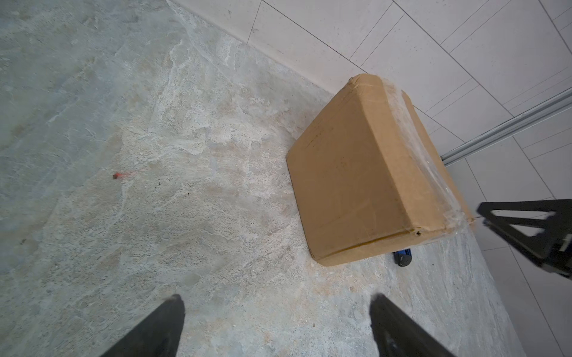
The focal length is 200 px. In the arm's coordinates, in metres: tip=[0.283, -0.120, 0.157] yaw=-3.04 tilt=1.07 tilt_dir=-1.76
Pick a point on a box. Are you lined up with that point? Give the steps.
Box: pixel (380, 201)
Going straight down, the gripper lands at: (207, 311)
Gap right in the image ≈ 0.122 m
Gap up in the image ≈ 0.085 m
Image right, in the arm's axes = (cos(yaw), sin(yaw)) = (cos(-3.04), sin(-3.04)) = (-0.995, -0.101)
Image up, in the arm's axes = (-sin(yaw), cos(yaw)) = (0.101, -0.995)
Move = gap right × image right + gap up × image up = 0.122 × (-0.995, -0.101) + 0.085 × (0.101, -0.995) = (-0.113, -0.097) m
New position = tip + move = (0.283, -0.120) + (-0.113, -0.097) = (0.170, -0.217) m
Distance to move = √((-0.113)² + (-0.097)²) = 0.149 m
Lined up (within 0.02 m)? 0.149 ≥ 0.02, so no
